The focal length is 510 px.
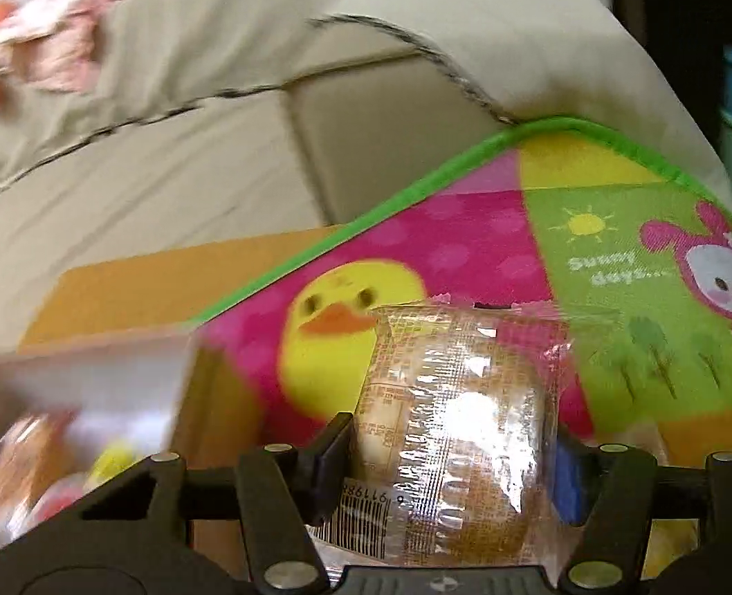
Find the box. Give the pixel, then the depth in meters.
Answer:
[90, 423], 0.273 meters

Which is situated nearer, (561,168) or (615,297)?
(615,297)

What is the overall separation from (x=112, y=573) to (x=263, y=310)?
0.272 m

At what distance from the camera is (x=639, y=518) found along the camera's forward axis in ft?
0.208

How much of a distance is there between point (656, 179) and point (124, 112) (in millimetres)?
1029

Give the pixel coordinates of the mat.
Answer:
[644,263]

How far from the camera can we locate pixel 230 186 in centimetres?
61.8

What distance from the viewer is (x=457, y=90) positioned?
1.004 ft

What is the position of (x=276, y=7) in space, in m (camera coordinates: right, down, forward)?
(-0.177, -0.516, 0.816)

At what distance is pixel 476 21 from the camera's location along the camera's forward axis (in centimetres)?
29.5

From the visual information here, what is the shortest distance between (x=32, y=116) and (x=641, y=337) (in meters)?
1.300

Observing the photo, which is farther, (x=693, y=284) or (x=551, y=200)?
(x=551, y=200)

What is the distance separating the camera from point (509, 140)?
0.322m

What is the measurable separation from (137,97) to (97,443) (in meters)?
0.904

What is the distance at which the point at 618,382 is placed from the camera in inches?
8.58

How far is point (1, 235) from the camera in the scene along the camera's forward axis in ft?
2.561

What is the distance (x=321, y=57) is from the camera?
32.3 cm

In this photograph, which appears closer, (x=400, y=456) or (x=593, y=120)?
(x=400, y=456)

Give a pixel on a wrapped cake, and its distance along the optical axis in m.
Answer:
(461, 443), 0.121 m

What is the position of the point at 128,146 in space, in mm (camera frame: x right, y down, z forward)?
(-446, -273, 855)
